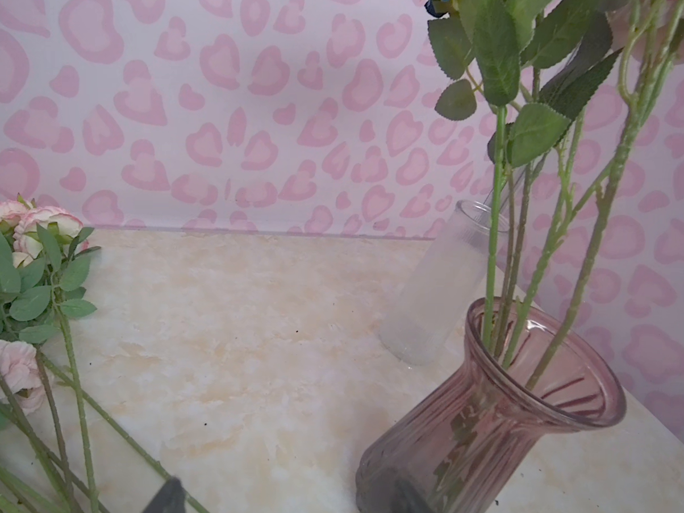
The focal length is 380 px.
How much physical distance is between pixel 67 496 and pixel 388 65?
2.146ft

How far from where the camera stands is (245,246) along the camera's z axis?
2.021ft

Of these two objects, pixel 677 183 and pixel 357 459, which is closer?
pixel 357 459

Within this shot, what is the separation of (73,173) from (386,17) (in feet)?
1.647

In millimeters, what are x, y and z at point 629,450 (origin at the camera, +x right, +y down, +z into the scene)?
(374, 242, 554)

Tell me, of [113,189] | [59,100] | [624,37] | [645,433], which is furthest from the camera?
[645,433]

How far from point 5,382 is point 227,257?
33.2 centimetres

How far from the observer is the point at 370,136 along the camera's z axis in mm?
694

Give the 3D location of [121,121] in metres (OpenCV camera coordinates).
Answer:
(-0.306, -0.174, 0.499)

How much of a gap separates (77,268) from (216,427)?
8.26 inches

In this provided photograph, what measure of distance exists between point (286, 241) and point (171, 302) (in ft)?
0.820

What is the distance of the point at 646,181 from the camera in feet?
2.355

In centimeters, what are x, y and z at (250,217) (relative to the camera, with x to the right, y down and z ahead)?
(-16.7, -6.3, 67.2)

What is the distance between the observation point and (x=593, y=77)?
258 mm

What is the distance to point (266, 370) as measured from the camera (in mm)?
435

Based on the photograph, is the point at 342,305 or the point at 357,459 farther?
the point at 342,305

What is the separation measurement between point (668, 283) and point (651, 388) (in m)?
0.161

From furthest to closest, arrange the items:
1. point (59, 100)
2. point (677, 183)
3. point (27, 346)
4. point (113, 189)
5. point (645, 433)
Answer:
point (677, 183)
point (645, 433)
point (113, 189)
point (59, 100)
point (27, 346)

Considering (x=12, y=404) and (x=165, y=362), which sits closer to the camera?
(x=12, y=404)

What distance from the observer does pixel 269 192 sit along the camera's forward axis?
66.3 centimetres

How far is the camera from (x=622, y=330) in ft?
2.404

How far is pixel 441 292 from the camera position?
1.597ft

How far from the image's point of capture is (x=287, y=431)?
0.385 meters
